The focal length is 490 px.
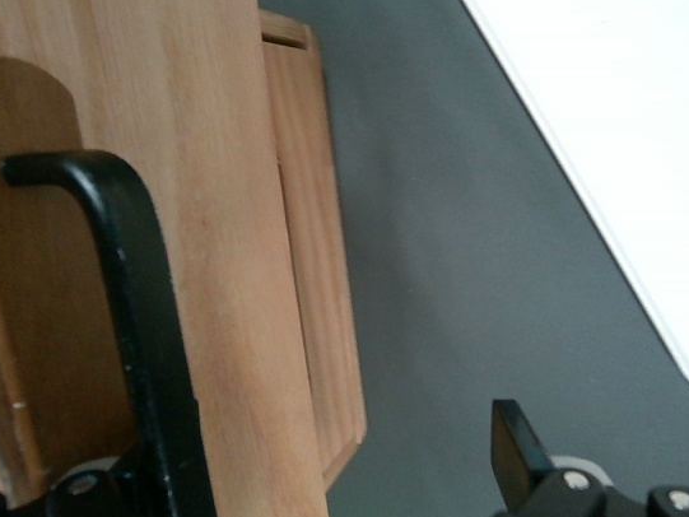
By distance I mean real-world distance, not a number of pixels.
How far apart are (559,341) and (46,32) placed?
335 mm

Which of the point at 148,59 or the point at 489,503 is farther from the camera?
the point at 489,503

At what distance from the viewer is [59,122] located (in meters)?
0.14

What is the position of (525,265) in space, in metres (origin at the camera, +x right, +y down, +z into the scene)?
(0.128, 0.005, 0.339)

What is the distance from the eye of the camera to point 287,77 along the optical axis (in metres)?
0.33

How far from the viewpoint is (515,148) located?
1.053 feet

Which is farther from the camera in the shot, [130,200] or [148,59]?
[148,59]

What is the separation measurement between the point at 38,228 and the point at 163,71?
70 mm

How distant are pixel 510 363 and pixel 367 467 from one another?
18.0cm

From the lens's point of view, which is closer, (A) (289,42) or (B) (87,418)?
(B) (87,418)

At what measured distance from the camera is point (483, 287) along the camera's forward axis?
0.36m

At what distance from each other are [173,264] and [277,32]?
21.8 cm

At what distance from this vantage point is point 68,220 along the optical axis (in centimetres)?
14.1

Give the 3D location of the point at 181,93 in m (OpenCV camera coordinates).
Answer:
(-0.058, -0.059, 0.177)

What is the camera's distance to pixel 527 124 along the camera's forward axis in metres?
0.31

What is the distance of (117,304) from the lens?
10.9 cm

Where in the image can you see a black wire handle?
(130, 316)

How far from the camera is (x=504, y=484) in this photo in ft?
0.40
